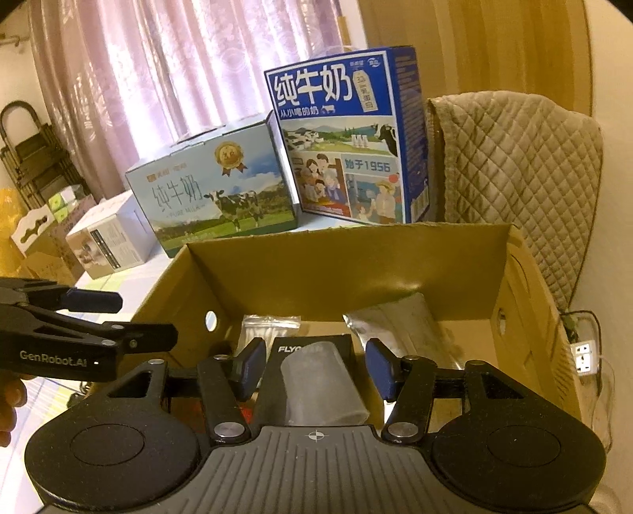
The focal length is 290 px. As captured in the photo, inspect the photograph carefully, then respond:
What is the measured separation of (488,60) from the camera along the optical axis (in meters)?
0.360

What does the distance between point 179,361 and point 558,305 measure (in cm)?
84.0

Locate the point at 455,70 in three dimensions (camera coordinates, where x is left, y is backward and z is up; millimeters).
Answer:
(-245, -390, 359)

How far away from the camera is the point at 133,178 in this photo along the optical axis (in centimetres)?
43.6

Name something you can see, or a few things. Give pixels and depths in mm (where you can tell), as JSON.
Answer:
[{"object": "clear plastic cup", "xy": [323, 387]}, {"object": "cardboard box", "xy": [356, 269], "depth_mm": 286}]

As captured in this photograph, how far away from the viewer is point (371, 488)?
0.135ft

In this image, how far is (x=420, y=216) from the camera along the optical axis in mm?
467

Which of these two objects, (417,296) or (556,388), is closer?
(556,388)

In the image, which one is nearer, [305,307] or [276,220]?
[305,307]

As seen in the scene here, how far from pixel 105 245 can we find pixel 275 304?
0.458 m

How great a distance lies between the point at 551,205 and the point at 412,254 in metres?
0.462

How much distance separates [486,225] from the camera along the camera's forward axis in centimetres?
22.3

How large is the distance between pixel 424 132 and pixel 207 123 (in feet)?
4.075

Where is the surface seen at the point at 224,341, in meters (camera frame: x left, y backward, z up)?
(0.118, -0.364, -0.087)

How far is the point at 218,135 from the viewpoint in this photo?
410mm

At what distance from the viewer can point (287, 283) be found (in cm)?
31.9

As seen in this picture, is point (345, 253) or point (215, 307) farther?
point (215, 307)

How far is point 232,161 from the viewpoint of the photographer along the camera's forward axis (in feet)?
1.433
